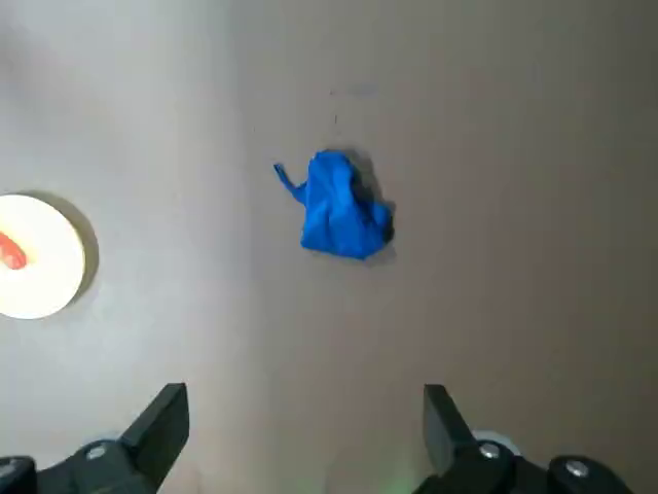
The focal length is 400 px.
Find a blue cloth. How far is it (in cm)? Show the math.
Location: (345, 225)
Opposite edges: (319, 152), (356, 257)
Apparent size = sqrt((356 - 319)**2 + (257 - 152)**2) = 111 px
Real size ~ 15.5 cm
Distance = focal length * real size / apparent size = 400 * 15.5 / 111 = 55.9 cm
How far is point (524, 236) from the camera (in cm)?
58.5
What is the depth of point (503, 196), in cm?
57.8
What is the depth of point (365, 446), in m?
0.636
